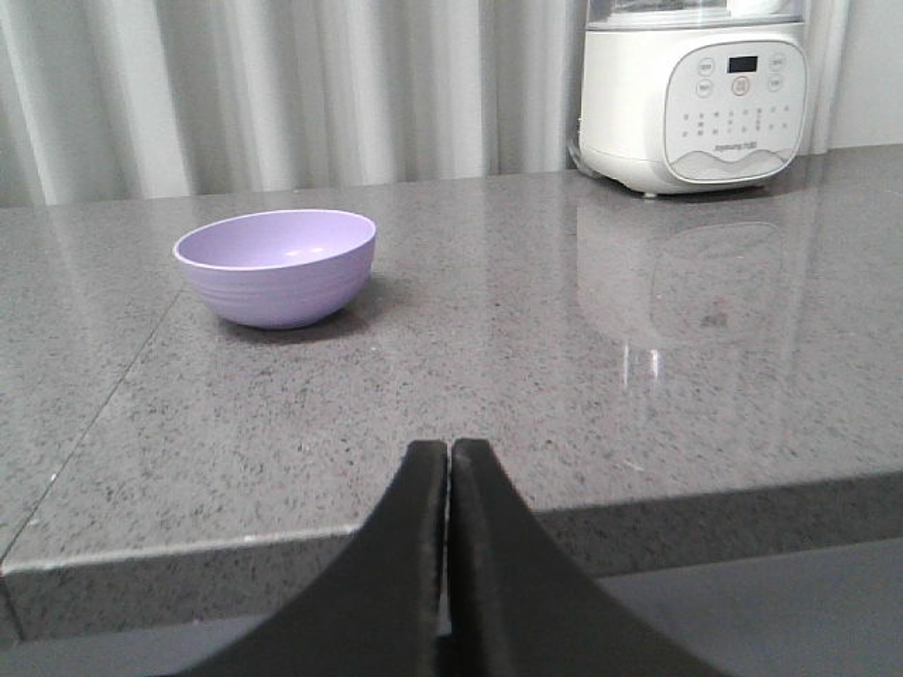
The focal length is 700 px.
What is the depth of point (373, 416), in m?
0.37
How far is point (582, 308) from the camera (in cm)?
48.9
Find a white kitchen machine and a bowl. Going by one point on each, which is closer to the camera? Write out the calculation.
White kitchen machine: at (694, 105), depth ≈ 67.4 cm
Bowl: at (284, 268), depth ≈ 42.0 cm
Comparison: 42.0 < 67.4
Closer: bowl
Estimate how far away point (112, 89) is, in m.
0.84
